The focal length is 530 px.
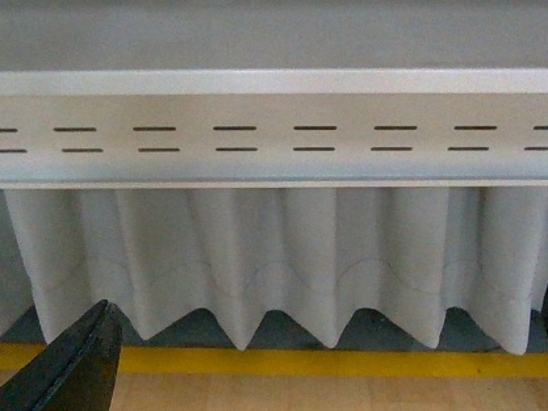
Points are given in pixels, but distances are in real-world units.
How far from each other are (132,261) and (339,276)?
304 mm

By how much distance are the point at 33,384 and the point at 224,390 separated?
743 millimetres

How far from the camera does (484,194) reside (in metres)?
0.71

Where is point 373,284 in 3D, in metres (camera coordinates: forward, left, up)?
(0.816, -0.154, -0.121)

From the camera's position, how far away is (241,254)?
0.72 m

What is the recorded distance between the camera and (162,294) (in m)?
0.81

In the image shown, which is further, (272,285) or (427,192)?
(272,285)

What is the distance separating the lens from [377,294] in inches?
32.52

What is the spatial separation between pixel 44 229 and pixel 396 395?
0.55 meters

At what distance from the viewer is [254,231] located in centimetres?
74.4

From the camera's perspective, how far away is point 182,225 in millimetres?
773

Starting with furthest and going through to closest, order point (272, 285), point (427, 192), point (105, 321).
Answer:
point (272, 285)
point (427, 192)
point (105, 321)

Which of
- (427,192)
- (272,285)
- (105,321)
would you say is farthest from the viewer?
(272,285)

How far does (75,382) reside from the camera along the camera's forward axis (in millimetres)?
81

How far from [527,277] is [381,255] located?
199 millimetres

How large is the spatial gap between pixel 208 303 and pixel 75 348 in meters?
0.76

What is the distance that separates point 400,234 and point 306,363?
0.25m

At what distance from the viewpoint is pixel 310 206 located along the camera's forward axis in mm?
687

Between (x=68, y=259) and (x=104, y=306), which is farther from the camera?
(x=68, y=259)

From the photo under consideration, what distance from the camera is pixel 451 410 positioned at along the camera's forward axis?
2.467ft

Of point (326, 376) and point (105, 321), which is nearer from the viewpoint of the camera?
point (105, 321)

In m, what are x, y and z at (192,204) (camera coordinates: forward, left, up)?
(0.735, 0.115, 0.002)

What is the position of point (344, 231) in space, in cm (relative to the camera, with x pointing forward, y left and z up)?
(75.8, -10.2, -3.7)
